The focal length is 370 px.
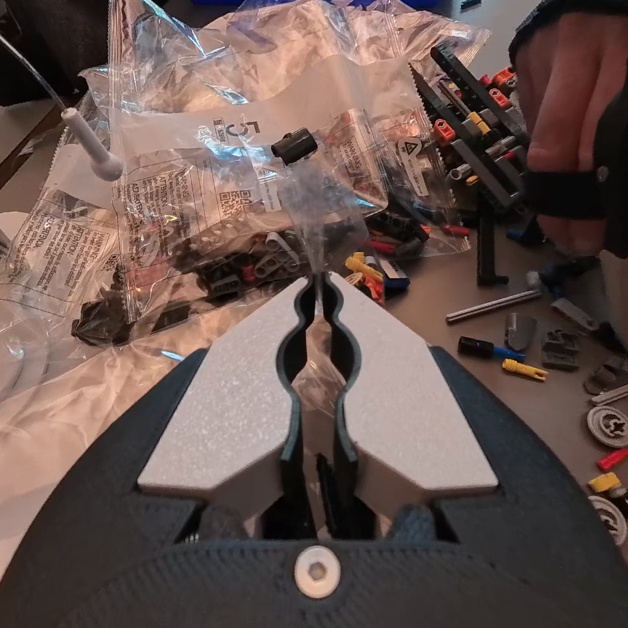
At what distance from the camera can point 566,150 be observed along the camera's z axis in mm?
157

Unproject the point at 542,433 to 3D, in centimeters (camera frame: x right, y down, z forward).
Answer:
(10.8, 5.6, 17.2)

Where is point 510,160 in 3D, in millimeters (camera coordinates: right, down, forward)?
(125, -98, 232)

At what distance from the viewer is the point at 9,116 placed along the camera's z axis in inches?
13.20

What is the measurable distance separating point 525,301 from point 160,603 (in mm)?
213

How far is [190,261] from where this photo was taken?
195 millimetres

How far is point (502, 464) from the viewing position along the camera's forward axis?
0.217 ft

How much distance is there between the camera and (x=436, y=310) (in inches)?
8.18

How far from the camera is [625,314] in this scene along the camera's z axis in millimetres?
167

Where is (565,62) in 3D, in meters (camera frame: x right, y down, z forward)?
(0.105, -0.105, 0.152)

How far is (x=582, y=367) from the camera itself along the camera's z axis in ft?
0.61

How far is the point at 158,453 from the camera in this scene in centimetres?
6.9

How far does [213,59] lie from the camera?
255 mm

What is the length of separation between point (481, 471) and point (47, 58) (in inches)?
17.09

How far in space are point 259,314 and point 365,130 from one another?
6.19 inches
